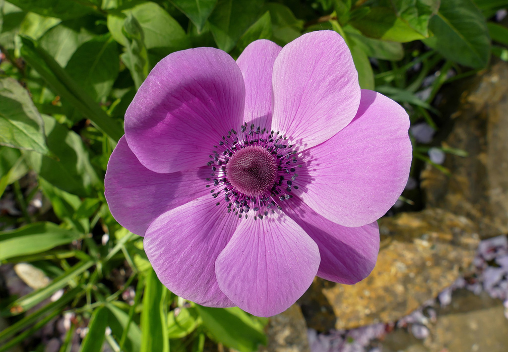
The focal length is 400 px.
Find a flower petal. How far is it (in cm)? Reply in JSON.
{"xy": [360, 164], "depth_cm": 9.4}
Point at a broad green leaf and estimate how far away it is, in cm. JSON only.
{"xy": [68, 88], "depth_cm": 11.2}
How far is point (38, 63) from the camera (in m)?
0.107
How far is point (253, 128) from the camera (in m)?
0.108
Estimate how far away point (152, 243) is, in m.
0.096
